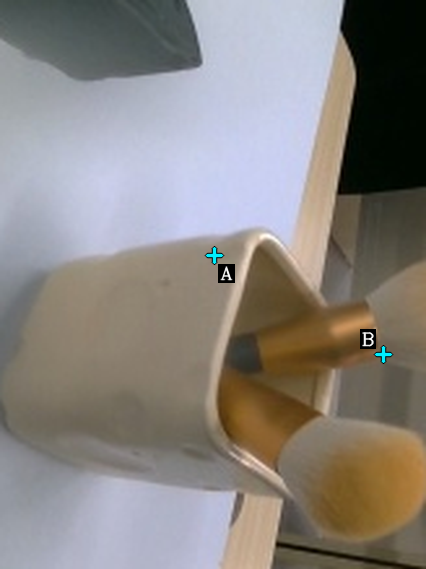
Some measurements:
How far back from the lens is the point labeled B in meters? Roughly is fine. 0.22
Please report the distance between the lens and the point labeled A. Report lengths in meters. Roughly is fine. 0.19
